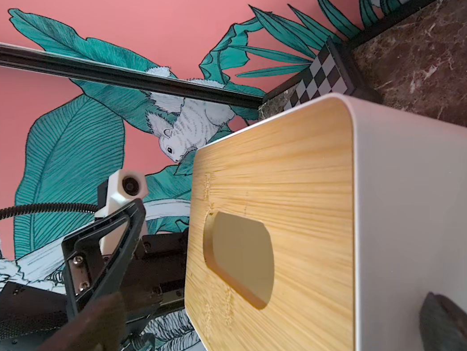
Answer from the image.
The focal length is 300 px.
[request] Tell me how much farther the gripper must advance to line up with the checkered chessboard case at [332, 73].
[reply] 43 cm
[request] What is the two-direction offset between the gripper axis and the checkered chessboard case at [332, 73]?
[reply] Right: 10 cm, down: 4 cm
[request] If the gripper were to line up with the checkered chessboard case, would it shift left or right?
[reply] Right
